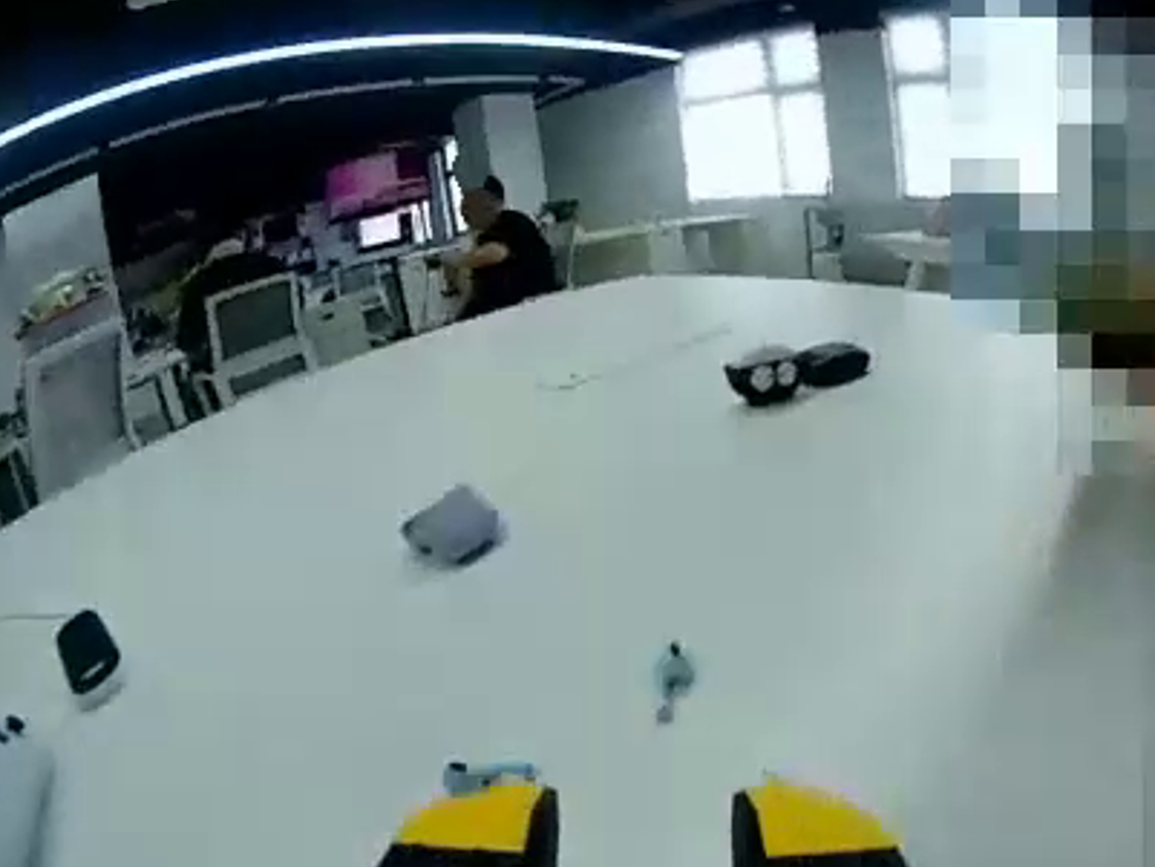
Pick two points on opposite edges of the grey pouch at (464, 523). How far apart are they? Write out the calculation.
True size ≈ 5.2 cm
Edges: (419, 554), (491, 505)
Apparent size = √((491 − 419)² + (554 − 505)²) = 87 px
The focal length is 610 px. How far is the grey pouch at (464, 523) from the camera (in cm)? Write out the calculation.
Distance from the camera = focal length × true size / apparent size = 610 × 5.2 / 87 = 36.5 cm
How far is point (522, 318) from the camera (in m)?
1.084
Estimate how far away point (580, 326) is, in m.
0.917
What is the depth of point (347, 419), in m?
0.663
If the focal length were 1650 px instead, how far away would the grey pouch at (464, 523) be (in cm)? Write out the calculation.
Distance from the camera = focal length × true size / apparent size = 1650 × 5.2 / 87 = 98.6 cm
